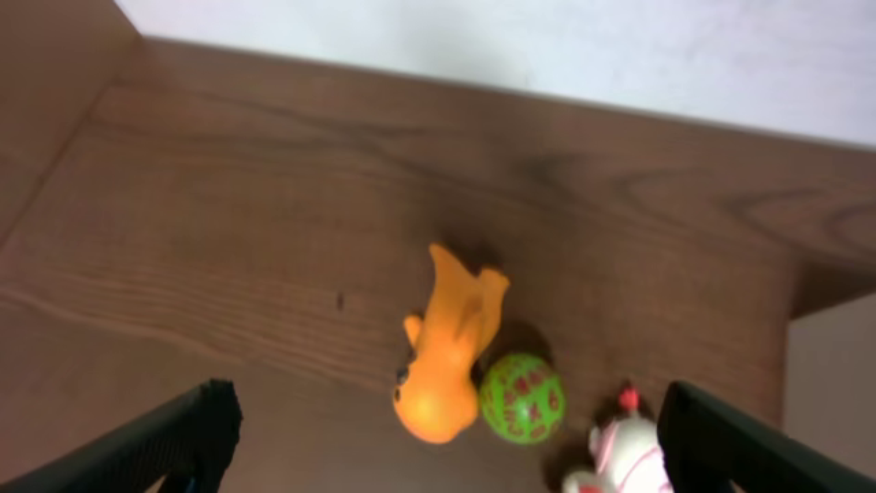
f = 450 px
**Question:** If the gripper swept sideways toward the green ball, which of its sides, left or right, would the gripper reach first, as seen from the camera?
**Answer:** Left.

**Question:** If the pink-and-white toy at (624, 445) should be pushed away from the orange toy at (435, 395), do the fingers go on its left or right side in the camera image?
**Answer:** Left.

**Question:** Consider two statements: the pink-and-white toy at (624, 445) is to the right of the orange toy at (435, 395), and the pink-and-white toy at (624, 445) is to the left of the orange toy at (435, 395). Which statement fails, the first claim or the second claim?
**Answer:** The second claim.

